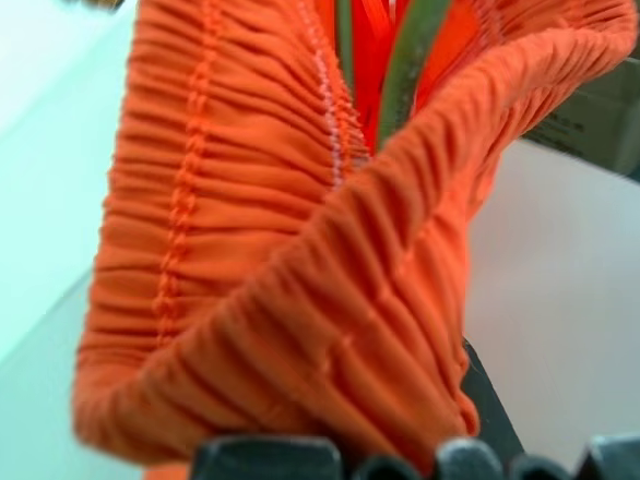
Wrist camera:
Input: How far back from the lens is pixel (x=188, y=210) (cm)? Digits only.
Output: 10.9
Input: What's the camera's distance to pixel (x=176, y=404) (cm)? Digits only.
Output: 7.3
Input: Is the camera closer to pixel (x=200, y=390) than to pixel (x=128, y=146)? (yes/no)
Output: Yes
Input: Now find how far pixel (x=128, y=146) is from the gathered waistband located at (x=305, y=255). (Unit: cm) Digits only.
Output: 6.5
